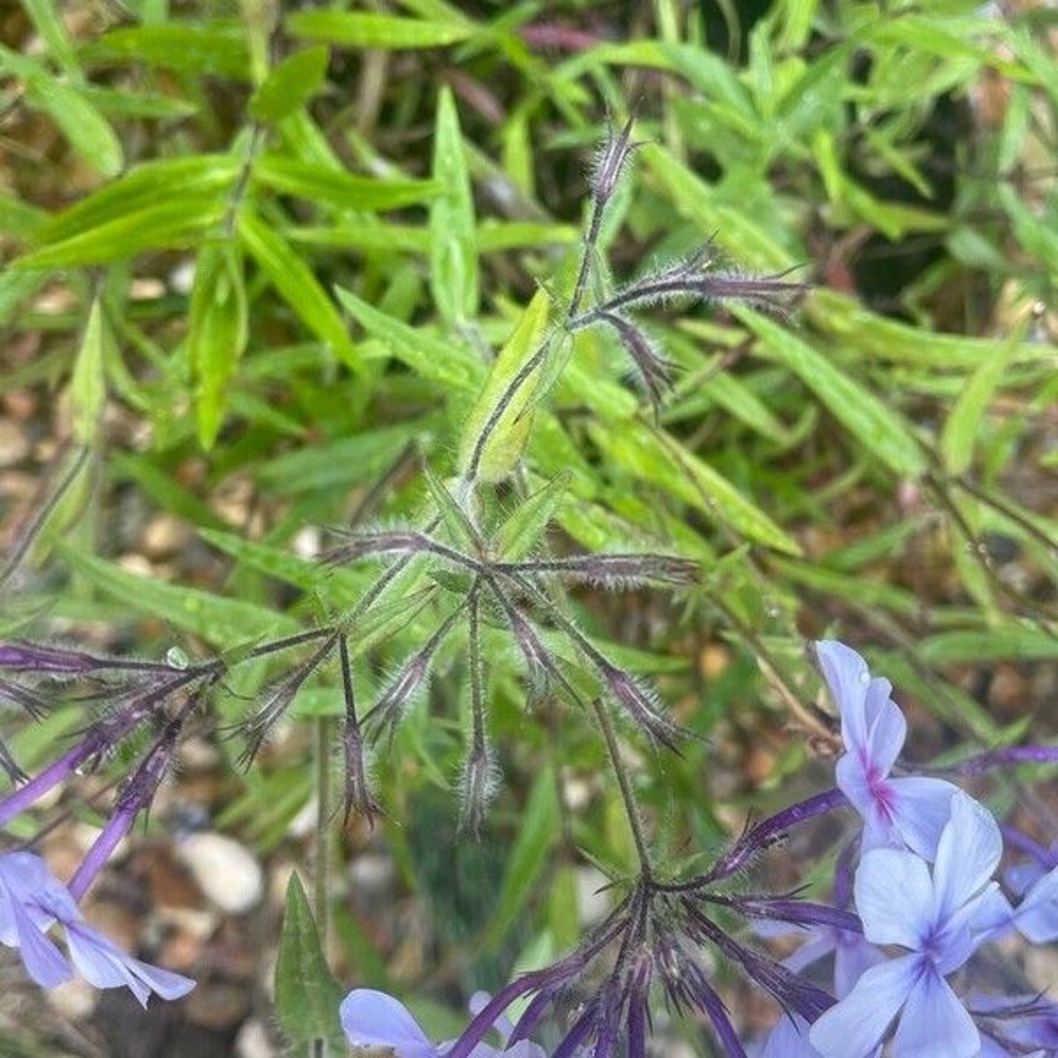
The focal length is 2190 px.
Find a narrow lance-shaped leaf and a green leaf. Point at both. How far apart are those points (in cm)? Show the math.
Narrow lance-shaped leaf: at (452, 221), depth ≈ 35.7 cm
Green leaf: at (907, 337), depth ≈ 36.9 cm
Difference in the image plane ≈ 7.9 cm
Depth difference = 36.9 - 35.7 = 1.2 cm
Distance = √(difference in the image plane² + depth difference²) = √(7.9² + 1.2²) = 8.0 cm
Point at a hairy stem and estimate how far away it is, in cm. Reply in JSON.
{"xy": [323, 829], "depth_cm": 30.8}
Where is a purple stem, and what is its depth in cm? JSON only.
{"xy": [766, 836], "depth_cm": 25.8}
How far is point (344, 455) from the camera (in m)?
0.380
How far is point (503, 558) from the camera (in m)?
0.271
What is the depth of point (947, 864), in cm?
24.8
